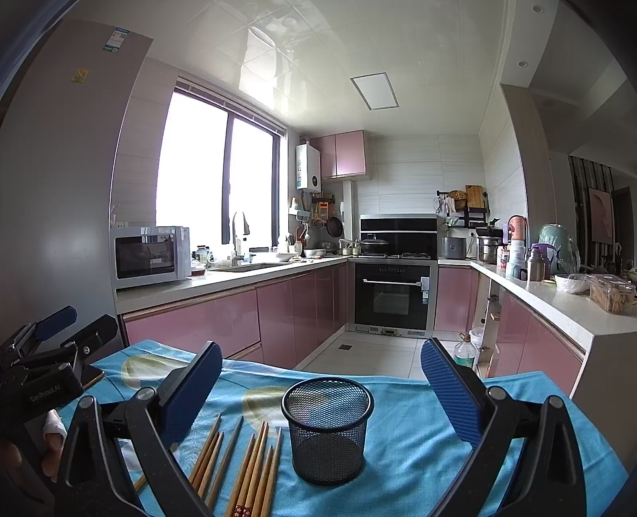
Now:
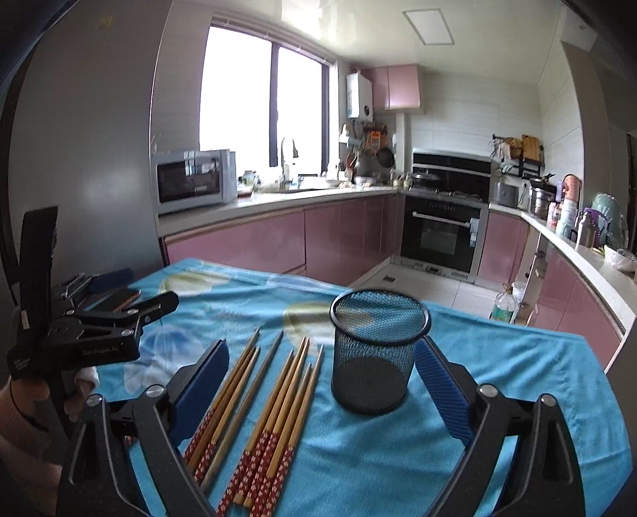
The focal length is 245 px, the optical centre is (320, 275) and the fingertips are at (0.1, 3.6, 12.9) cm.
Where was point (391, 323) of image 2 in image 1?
[337, 408]
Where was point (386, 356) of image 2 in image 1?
[335, 438]
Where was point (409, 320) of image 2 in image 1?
[356, 404]
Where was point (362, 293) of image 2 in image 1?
[310, 384]
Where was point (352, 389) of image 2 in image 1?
[312, 465]
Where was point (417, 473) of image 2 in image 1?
out of view
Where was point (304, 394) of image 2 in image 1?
[269, 472]
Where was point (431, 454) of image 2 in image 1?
[395, 511]
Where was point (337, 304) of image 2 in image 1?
[287, 397]
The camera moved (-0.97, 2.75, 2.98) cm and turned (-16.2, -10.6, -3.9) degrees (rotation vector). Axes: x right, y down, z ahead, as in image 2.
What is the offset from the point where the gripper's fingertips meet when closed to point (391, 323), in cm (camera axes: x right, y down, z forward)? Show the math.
Same point in image 1: (337, 408)
Lens distortion: too large to triangulate
Depth ≈ 22.5 cm
Right of the camera ≈ 6.8 cm
Down from the camera ≈ 4.6 cm
From the fingertips = (right, down, depth) − fingertips = (6.8, 4.6, 22.5) − (0.1, 3.6, 12.9) = (6.7, 1.0, 9.6) cm
Between the fingers? no
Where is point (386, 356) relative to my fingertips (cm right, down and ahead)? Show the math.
Same point in image 1: (335, 438)
Lens distortion: too large to triangulate
Depth ≈ 17.7 cm
Right of the camera ≈ 5.1 cm
Down from the camera ≈ 6.3 cm
From the fingertips = (right, down, depth) − fingertips = (5.1, 6.3, 17.7) − (0.1, 3.6, 12.9) = (5.0, 2.7, 4.8) cm
Between the fingers? no
